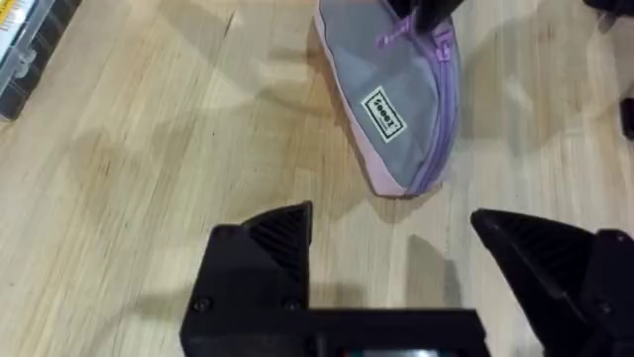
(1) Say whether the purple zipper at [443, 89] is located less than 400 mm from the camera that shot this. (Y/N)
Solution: Y
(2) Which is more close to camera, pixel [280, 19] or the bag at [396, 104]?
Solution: the bag at [396, 104]
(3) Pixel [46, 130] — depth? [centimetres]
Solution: 29.6 cm
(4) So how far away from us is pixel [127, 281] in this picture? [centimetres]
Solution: 26.6 cm
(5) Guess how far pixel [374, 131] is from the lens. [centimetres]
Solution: 28.7 cm
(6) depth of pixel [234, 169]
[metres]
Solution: 0.304 m
